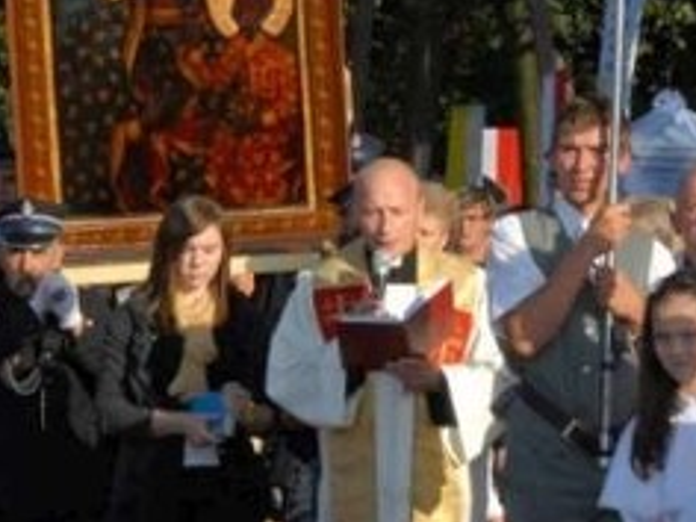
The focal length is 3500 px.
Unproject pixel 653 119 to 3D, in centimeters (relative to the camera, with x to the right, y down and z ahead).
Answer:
(127, -59, 1465)

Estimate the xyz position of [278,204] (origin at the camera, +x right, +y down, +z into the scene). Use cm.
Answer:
(-28, -23, 1420)

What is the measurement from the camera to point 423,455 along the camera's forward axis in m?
10.2

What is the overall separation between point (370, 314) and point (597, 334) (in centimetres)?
67

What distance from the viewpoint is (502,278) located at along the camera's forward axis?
9648mm

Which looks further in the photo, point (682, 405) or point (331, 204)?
point (331, 204)

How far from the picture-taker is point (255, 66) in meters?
14.2

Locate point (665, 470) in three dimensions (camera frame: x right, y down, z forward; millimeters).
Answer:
(759, 501, 8405)

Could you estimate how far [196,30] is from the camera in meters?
14.1

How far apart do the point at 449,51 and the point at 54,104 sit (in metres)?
17.4

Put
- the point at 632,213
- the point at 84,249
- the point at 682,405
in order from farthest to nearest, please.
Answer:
1. the point at 84,249
2. the point at 632,213
3. the point at 682,405

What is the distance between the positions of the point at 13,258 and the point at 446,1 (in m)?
17.1

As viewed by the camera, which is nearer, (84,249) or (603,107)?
(603,107)

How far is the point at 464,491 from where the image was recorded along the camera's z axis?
1021 centimetres

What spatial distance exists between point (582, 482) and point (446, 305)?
78cm

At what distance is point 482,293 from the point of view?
10.2 m

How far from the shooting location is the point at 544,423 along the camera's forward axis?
379 inches

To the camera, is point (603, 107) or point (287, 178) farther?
point (287, 178)

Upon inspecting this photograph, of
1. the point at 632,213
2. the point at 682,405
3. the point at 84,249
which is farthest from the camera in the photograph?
the point at 84,249

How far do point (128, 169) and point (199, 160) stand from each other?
0.29m

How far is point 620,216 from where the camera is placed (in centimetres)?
918

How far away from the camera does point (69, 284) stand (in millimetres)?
11355

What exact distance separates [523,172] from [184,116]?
10748 millimetres
